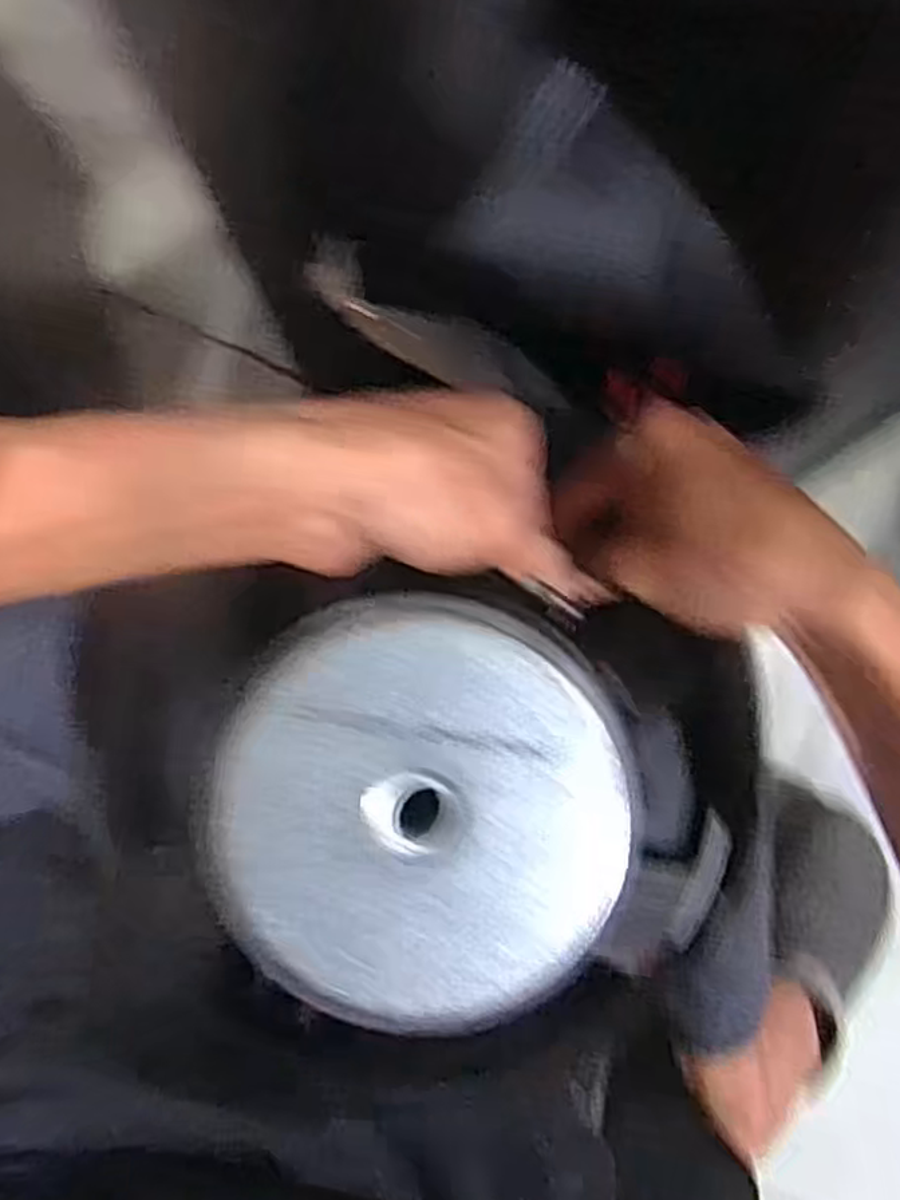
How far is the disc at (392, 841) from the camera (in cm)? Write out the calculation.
Endpoints: (420, 593), (417, 1033)
Actual size ~ 14.0 cm
Apparent size = sqrt((420 - 417)**2 + (1033 - 593)**2) = 440 px
Focal length ~ 910 px
Distance = focal length * actual size / apparent size = 910 * 14.0 / 440 = 29.0 cm
